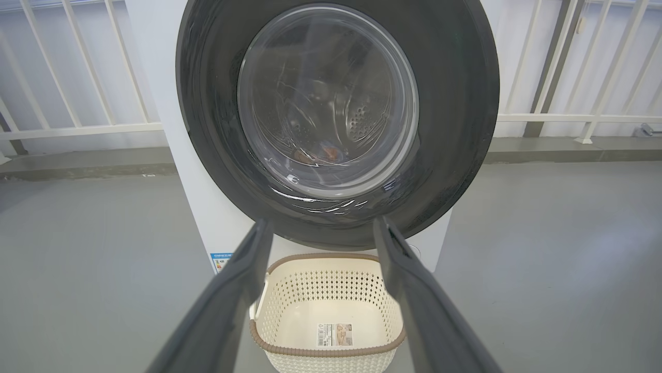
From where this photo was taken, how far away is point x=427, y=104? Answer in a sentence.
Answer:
Point x=427, y=104 is at a depth of 32.2 cm.
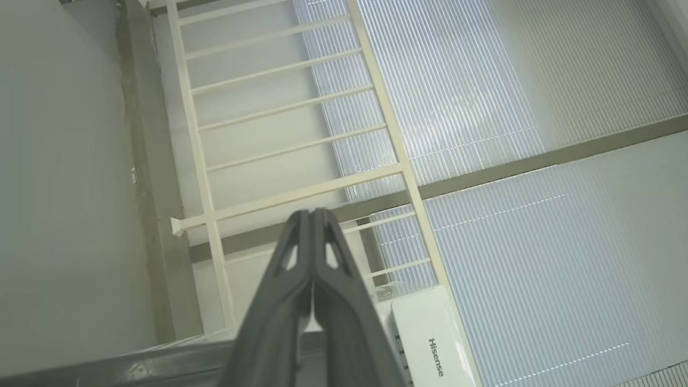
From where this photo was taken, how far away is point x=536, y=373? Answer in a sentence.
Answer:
Point x=536, y=373 is at a depth of 147.0 cm.
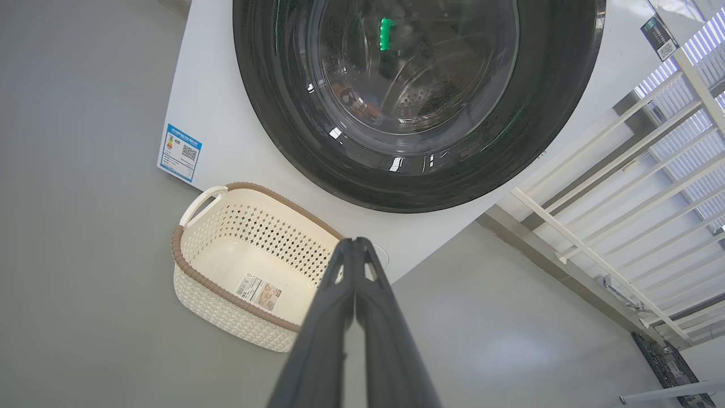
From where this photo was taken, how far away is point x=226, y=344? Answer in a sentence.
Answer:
Point x=226, y=344 is at a depth of 41.3 cm.
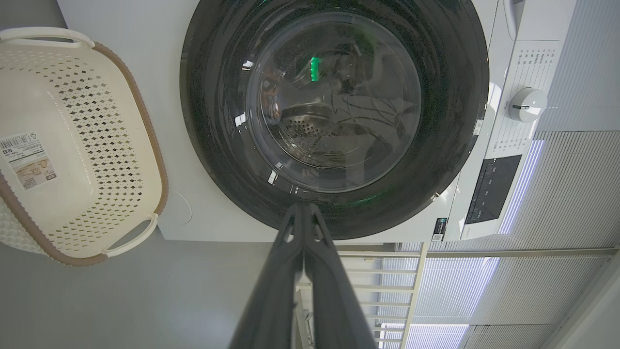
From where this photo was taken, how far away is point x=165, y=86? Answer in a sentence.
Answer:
Point x=165, y=86 is at a depth of 38.0 cm.
